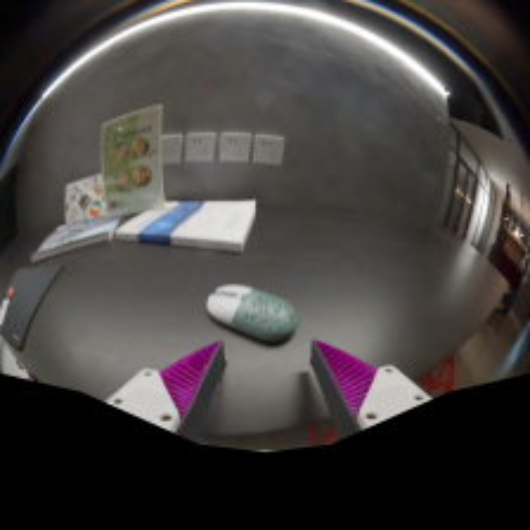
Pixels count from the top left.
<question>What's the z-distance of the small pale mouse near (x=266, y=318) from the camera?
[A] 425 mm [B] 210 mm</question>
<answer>B</answer>
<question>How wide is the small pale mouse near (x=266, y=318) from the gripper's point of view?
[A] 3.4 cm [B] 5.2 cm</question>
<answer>B</answer>
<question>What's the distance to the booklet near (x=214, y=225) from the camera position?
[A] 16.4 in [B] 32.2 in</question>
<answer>A</answer>
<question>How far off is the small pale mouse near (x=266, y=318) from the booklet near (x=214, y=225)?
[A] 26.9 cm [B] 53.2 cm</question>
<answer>A</answer>
